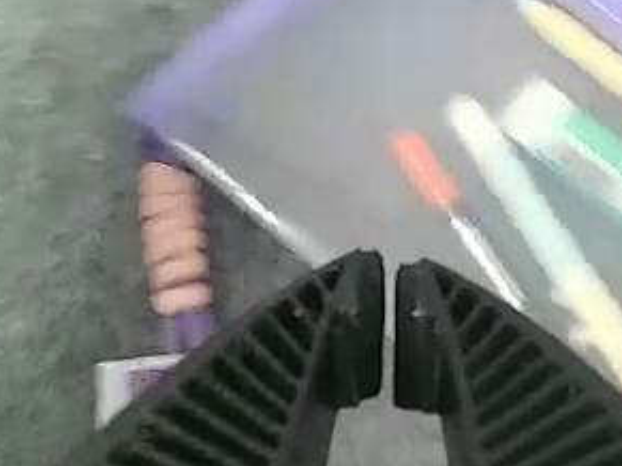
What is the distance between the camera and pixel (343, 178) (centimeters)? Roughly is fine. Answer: 29
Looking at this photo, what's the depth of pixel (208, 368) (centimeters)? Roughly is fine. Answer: 11
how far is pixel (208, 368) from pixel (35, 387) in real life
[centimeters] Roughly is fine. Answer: 20
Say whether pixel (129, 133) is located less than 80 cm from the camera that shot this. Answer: yes
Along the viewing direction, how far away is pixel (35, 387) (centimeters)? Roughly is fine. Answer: 29
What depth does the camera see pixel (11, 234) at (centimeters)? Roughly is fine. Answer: 30
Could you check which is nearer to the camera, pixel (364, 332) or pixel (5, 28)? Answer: pixel (364, 332)
